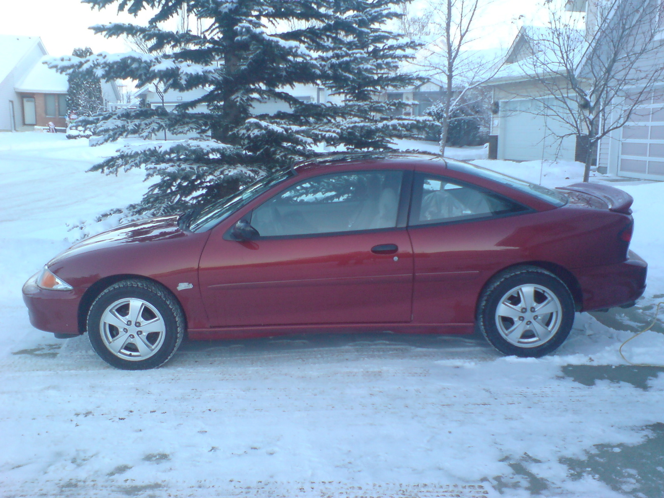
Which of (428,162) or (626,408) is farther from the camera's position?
(428,162)

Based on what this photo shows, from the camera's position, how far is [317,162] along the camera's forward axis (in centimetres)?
508

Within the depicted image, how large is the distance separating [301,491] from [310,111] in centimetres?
672

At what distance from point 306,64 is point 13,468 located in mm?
6387

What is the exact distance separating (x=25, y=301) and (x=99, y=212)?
6.04 metres

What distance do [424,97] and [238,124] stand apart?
104ft

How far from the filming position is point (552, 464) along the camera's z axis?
3170 mm

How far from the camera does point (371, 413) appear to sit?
375 centimetres

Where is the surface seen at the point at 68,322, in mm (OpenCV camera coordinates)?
(-1958, 547, 4434)

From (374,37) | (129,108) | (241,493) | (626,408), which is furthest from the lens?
(374,37)

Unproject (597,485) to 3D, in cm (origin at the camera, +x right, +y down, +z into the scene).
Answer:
(133, 118, 298)

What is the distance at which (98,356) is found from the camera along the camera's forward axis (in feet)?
15.5

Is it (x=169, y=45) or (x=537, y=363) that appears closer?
(x=537, y=363)

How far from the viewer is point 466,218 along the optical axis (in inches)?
178

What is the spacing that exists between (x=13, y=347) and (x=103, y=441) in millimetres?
1968

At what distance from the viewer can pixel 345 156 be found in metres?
5.18

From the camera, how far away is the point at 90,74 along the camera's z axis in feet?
23.9

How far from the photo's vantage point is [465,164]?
5035mm

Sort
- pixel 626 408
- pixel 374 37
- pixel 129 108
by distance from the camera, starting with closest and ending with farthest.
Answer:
pixel 626 408
pixel 129 108
pixel 374 37

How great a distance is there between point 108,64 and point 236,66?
1.74 meters

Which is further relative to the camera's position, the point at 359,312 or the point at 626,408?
the point at 359,312

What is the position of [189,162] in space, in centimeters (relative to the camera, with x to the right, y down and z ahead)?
(-181, -110, 756)

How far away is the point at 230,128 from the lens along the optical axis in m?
8.34
